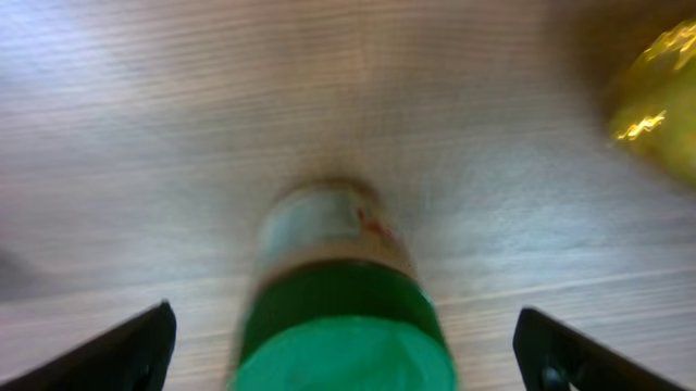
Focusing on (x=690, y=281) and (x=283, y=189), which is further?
(x=690, y=281)

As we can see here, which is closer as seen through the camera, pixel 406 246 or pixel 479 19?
pixel 479 19

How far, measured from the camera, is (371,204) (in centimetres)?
15.4

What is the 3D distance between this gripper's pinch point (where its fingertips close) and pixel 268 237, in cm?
6.6

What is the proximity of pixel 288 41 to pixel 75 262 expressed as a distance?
14.1 cm

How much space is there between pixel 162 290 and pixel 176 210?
47 mm

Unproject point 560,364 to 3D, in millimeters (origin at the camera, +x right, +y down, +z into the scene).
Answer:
(46, 37, 75)

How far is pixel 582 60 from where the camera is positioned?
14.1 cm

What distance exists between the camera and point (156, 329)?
0.280 ft

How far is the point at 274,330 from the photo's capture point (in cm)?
8.4

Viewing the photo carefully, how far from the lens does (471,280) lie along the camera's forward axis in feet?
0.607

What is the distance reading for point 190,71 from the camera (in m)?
0.131

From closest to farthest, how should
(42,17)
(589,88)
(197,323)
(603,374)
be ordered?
(603,374)
(42,17)
(589,88)
(197,323)

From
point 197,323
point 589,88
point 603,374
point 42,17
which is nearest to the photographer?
point 603,374

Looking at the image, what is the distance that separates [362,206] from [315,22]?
7.2 cm

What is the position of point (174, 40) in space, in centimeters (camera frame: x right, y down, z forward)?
(-6.2, -5.6, 12.7)

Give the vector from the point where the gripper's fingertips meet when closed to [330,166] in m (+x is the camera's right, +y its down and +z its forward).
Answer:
(-0.006, -0.047, 0.057)

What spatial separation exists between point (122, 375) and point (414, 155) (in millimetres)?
123

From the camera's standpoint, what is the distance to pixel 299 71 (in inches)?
5.28

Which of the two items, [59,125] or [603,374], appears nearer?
[603,374]

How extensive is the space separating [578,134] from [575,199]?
0.110ft

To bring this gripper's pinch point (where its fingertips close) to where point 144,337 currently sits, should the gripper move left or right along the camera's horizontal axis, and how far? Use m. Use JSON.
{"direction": "left", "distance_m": 0.046}

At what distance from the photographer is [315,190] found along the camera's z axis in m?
0.155

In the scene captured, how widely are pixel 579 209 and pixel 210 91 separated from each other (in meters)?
0.176

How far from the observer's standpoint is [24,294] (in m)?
0.169

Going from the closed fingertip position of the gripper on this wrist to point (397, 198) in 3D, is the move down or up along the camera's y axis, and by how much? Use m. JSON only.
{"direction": "up", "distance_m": 0.033}

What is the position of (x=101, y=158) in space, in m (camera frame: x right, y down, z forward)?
(-0.099, -0.015, 0.143)
